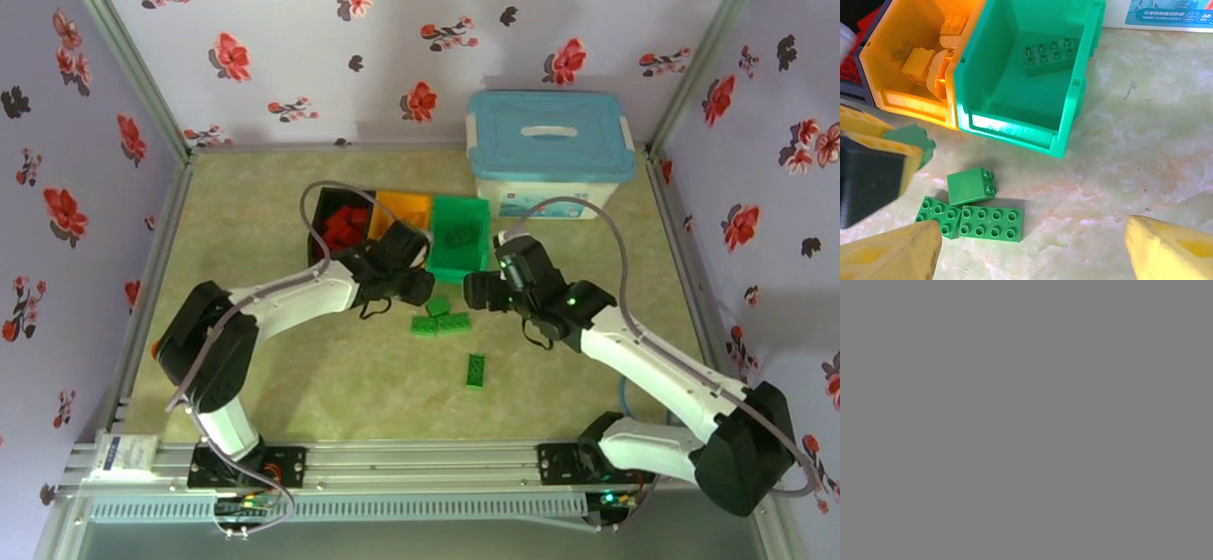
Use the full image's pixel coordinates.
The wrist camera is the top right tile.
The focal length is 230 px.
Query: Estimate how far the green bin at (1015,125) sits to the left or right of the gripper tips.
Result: Left 14 mm.
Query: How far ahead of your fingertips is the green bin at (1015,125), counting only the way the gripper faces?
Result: About 145 mm.
